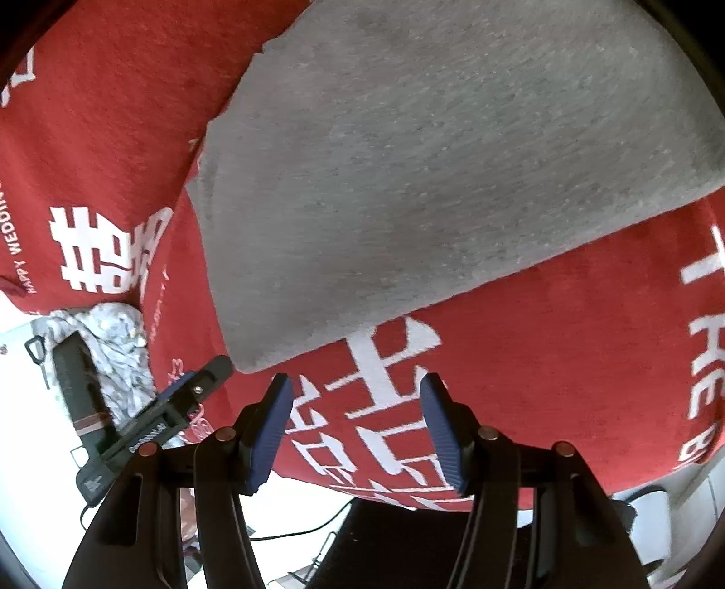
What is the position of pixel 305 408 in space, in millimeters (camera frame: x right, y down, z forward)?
(-42, 85, 220)

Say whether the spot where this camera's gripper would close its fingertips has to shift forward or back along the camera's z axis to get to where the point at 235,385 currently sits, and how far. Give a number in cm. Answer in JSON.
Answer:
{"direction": "forward", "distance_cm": 18.6}

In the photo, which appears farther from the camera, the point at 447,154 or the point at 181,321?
the point at 181,321

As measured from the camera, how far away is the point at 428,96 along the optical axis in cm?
11.3

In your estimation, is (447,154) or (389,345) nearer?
(447,154)

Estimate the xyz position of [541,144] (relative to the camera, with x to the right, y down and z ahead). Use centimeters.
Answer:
(8.2, -7.2, 8.8)

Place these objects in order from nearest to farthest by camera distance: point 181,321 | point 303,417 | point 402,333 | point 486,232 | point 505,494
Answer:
point 505,494 → point 486,232 → point 402,333 → point 303,417 → point 181,321

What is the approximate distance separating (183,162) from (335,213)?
0.304 meters

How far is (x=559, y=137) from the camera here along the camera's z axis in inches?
3.19

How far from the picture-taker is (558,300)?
10.1 cm

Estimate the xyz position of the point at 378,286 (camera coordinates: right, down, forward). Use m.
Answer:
(0.012, -0.011, 0.154)

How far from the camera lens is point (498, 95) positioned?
0.093m

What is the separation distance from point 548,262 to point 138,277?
0.759 m

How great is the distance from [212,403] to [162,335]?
0.795 feet

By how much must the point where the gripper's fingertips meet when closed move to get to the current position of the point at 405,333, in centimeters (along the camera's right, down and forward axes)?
(2.6, -2.2, 2.3)

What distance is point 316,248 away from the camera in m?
0.176

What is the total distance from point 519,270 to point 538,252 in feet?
0.041

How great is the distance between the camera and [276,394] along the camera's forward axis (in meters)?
0.101

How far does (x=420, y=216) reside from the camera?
0.433 ft

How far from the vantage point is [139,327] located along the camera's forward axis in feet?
1.976

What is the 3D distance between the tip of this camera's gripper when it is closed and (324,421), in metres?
0.103

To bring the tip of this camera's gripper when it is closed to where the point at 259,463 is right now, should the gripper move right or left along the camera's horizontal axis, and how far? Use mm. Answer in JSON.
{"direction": "left", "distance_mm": 31}

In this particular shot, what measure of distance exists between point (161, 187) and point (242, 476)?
0.428m

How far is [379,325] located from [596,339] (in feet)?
0.389

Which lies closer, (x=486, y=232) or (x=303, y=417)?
(x=486, y=232)

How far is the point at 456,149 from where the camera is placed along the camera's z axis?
0.113 metres

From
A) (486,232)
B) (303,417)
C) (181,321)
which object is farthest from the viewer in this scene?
(181,321)
